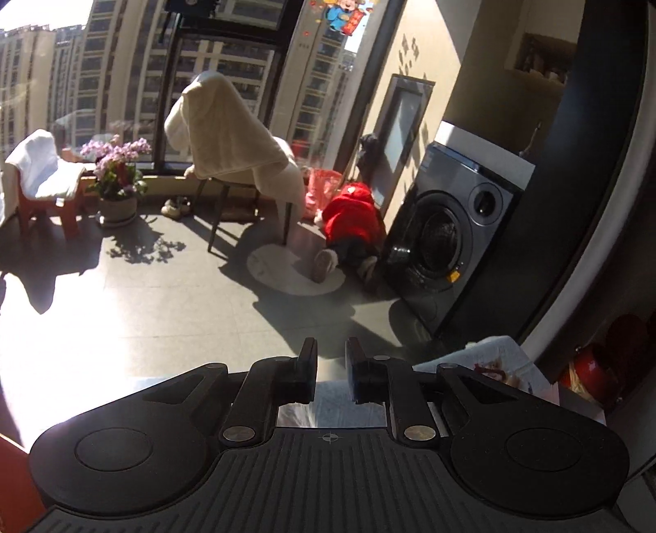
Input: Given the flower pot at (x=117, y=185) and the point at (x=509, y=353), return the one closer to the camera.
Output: The point at (x=509, y=353)
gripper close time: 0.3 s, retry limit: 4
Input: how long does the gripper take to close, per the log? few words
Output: 0.3 s
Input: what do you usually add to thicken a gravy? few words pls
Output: Flour or cornstarch
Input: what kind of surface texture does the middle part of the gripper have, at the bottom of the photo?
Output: It has a ribbed surface with parallel ridges.
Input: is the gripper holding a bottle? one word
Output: No
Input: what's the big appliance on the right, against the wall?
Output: It's a front-loading washing machine.
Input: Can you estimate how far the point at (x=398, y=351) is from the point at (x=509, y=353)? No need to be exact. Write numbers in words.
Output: Seventy-one centimetres
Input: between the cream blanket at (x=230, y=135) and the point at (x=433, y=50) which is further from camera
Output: The point at (x=433, y=50)
